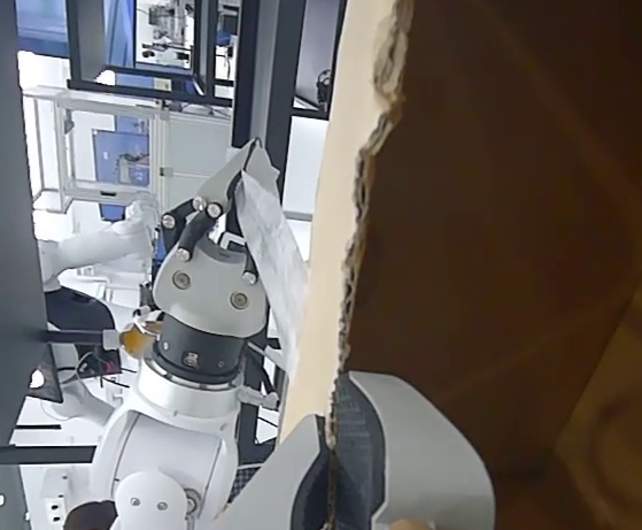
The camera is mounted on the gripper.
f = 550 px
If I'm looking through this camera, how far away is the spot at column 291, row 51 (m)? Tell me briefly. Estimated at 0.555 meters.
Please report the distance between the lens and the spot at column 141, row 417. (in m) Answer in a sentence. I'd estimate 0.394 meters.
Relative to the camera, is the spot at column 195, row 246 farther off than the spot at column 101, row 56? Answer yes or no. no
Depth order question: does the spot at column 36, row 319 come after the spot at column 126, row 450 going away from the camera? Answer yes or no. yes
